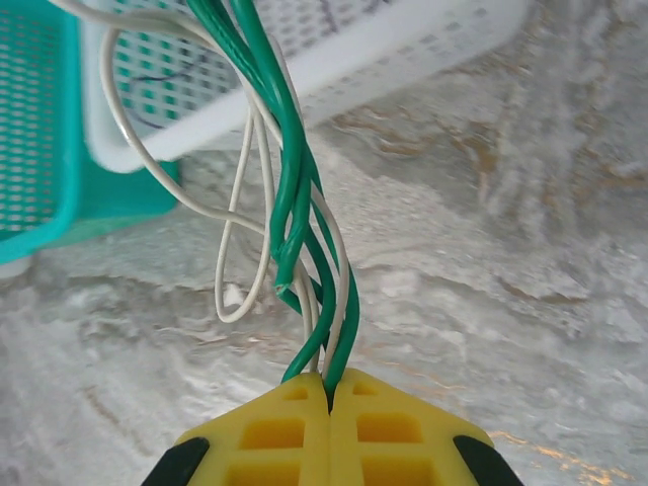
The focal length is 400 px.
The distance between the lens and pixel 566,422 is 18.3 cm.
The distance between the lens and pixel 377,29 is 13.4 cm.
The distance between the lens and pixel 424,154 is 23.0 cm.
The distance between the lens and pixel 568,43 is 19.6 cm.
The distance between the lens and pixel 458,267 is 21.5 cm.
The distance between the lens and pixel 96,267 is 40.3 cm.
